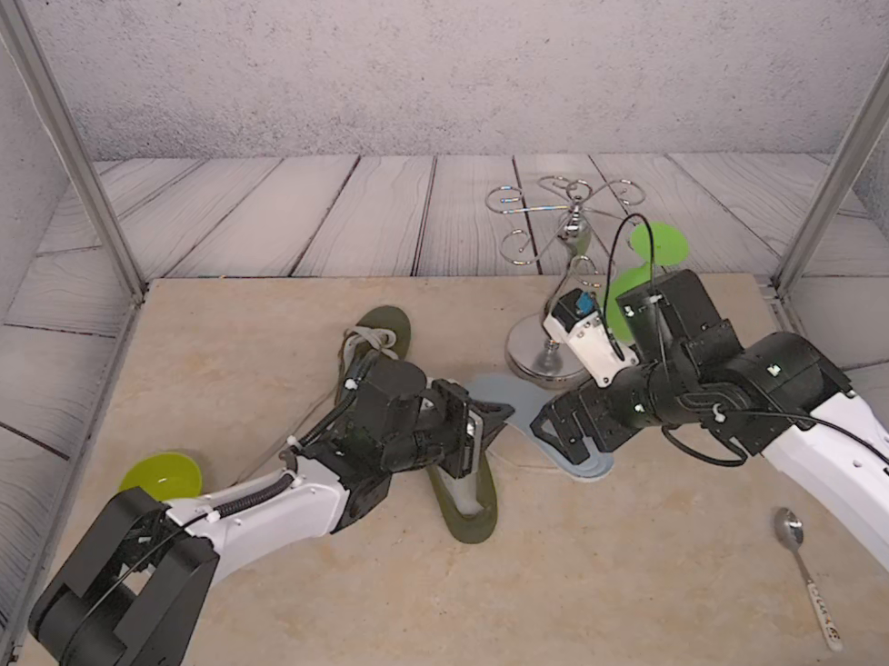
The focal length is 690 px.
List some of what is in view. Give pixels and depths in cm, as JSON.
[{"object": "metal spoon", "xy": [832, 637], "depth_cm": 82.8}]
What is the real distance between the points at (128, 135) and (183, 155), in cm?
8.2
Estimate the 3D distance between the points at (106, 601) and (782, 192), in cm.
112.9
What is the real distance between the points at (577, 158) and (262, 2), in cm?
51.7
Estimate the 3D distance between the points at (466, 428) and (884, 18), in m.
0.790
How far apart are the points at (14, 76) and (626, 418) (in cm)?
90.4
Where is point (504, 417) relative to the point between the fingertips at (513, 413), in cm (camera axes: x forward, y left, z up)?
-3.0, 1.4, -0.1
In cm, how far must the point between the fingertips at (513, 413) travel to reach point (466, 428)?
10.0
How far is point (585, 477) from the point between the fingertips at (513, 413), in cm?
14.2
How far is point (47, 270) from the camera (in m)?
1.006
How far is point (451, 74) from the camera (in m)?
0.982
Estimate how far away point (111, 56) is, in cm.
95.2
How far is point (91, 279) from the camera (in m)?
1.136
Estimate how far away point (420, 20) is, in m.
0.924
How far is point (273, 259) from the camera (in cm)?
124.8
